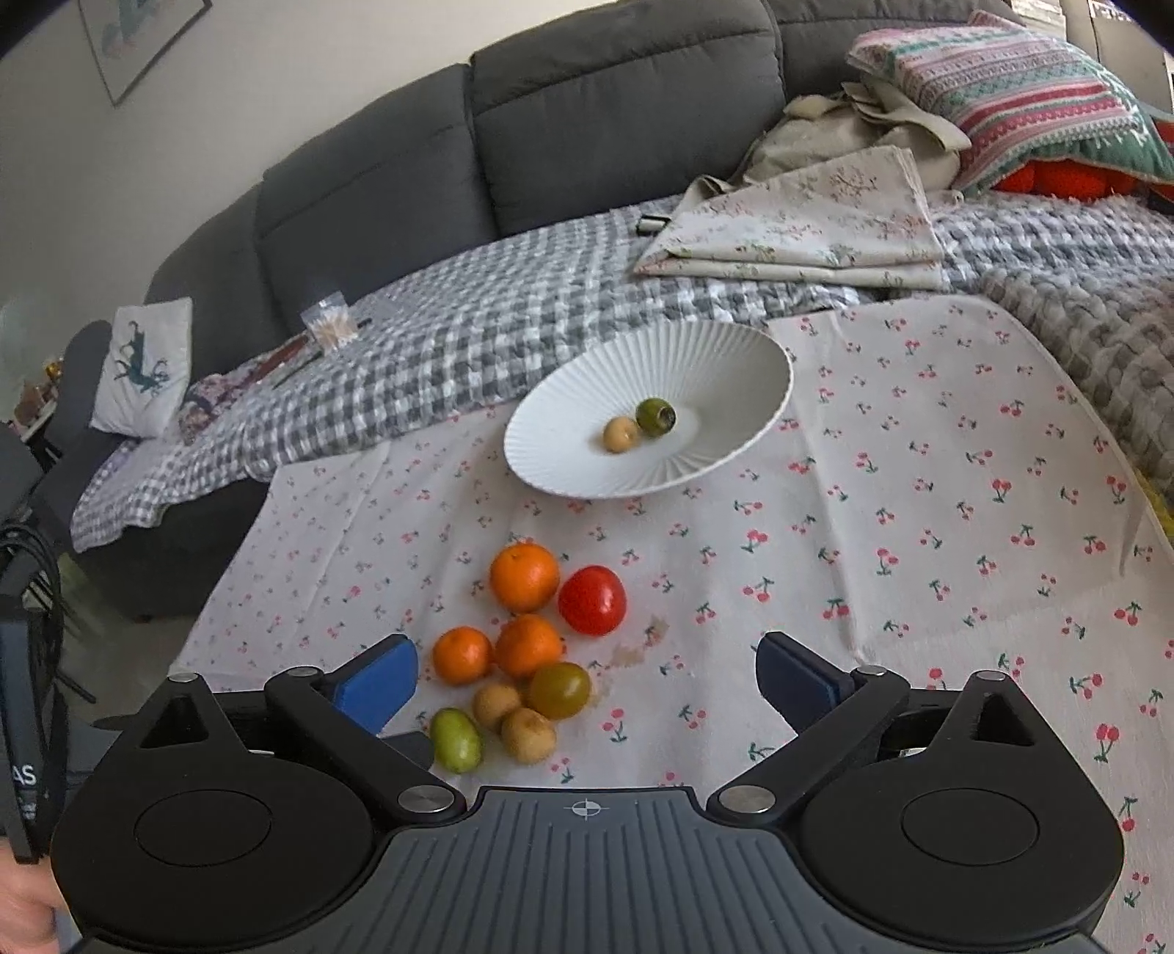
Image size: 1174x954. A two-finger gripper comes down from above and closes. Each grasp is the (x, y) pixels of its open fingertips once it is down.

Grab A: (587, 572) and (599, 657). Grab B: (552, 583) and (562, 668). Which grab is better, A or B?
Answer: A

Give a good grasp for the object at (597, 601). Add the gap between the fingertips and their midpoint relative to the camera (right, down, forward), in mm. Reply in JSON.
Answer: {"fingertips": [[553, 613], [637, 584]], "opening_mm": 51, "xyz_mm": [3, 52, 310]}

